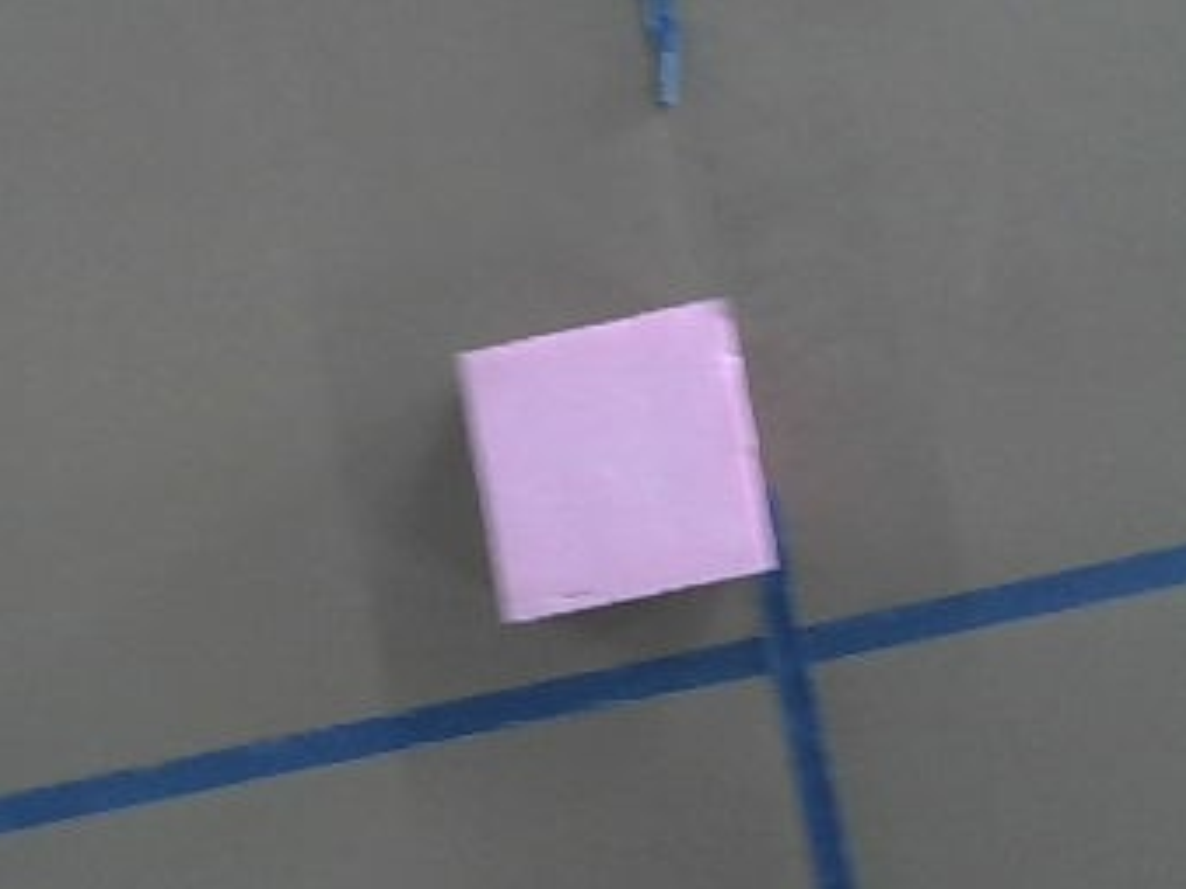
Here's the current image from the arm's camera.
(1) Quick check: the pink block wider than 0.03 meters?
Solution: yes
(2) What distance separates the pink block from the camera (m)?
Solution: ~0.36 meters
